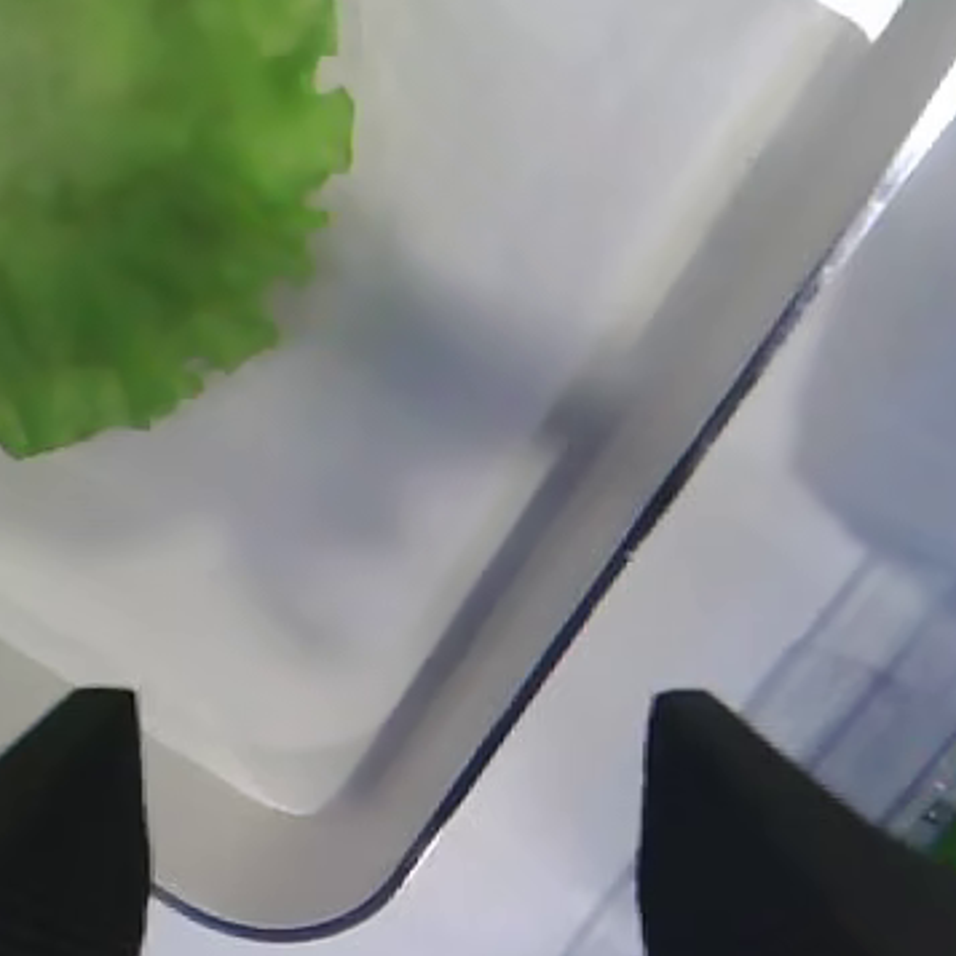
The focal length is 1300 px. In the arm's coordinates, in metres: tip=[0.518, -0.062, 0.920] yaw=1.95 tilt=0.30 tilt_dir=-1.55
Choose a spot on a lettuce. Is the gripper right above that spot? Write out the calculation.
Lettuce: at (1, 145)
Spot straight below the gripper: (561, 487)
Offset right in the image ≈ -0.083 m
Offset up in the image ≈ 0.053 m
Image right, in the arm's axes = (cos(yaw), sin(yaw)) = (cos(1.95), sin(1.95)) = (-0.370, 0.929)
Image up, in the arm's axes = (-sin(yaw), cos(yaw)) = (-0.929, -0.370)
Move = offset right × image right + offset up × image up = -0.083 × (-0.370, 0.929) + 0.053 × (-0.929, -0.370) = (-0.019, -0.097) m
New position = tip + move = (0.518, -0.062) + (-0.019, -0.097) = (0.499, -0.159) m
Length of the move = √((-0.019)² + (-0.097)²) = 0.099 m
Lined up (within 0.02 m)? 0.099 ≥ 0.02, so no
